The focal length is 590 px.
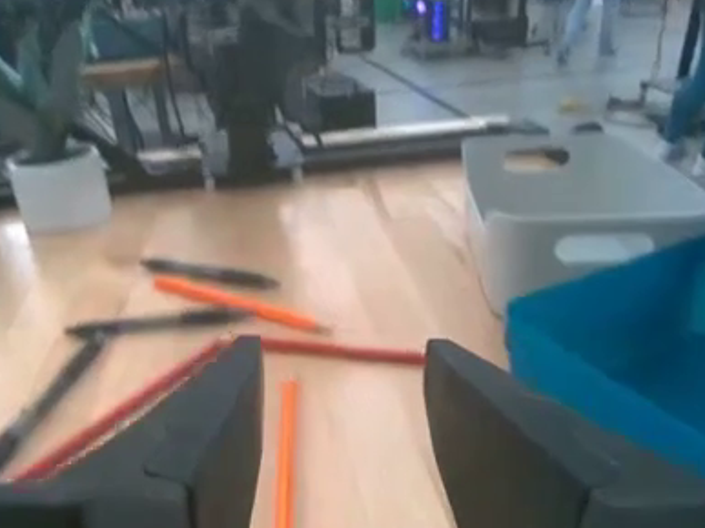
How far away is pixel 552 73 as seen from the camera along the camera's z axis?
4484mm

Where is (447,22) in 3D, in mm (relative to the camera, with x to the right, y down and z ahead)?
(750, -1951, 4925)

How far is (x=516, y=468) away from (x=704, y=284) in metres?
0.38

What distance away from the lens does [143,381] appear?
376 mm

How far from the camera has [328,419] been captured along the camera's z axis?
34.1cm

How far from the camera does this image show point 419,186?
0.69 meters

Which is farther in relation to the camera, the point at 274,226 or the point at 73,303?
the point at 274,226

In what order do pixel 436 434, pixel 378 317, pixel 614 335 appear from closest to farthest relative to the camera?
pixel 436 434 → pixel 614 335 → pixel 378 317

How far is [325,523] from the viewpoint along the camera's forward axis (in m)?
0.28

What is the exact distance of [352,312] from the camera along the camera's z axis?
449mm

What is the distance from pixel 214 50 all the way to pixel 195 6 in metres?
0.04

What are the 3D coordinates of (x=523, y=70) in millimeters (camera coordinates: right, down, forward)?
(1254, -1437, 4569)

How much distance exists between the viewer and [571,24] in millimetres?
4898

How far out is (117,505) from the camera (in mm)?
36

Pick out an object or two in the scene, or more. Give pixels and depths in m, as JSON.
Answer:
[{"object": "orange pencil", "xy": [285, 483], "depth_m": 0.296}]

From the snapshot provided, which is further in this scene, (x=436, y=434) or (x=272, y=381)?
(x=272, y=381)

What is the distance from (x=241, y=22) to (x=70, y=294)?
0.921 ft

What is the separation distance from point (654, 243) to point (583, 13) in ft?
16.76
